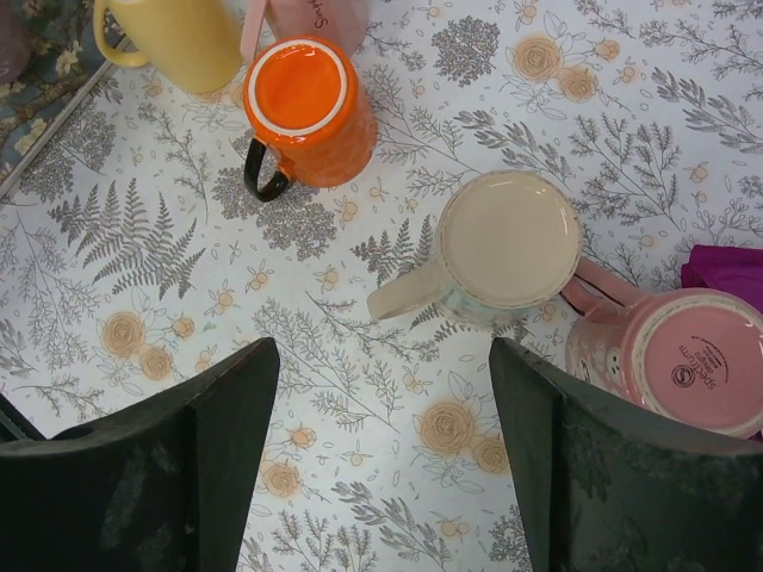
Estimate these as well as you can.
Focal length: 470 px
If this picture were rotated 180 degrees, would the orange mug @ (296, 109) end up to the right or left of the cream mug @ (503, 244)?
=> right
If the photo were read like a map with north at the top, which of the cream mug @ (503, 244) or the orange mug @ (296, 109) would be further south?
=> the cream mug
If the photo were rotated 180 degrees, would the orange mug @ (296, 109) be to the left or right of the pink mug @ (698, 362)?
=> right
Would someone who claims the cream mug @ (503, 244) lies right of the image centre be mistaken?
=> no
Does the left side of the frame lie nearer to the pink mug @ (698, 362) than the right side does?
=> no
